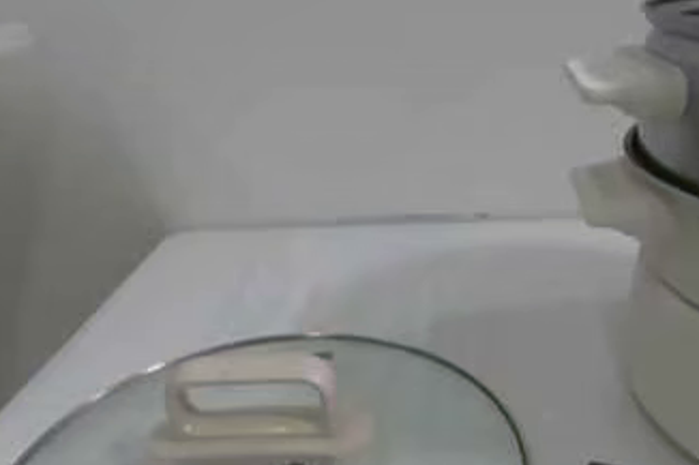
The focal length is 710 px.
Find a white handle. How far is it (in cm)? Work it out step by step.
Location: (631, 80)
Opposite edges: (571, 82), (685, 82)
Size in pixels = 685 − 571 = 114 px
Real size ≈ 5.0 cm
Distance from the camera = focal length × real size ÷ size in pixels = 710 × 5.0 ÷ 114 = 31.1 cm
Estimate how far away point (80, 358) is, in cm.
50.6
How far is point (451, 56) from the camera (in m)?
0.64
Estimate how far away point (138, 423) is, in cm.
42.8
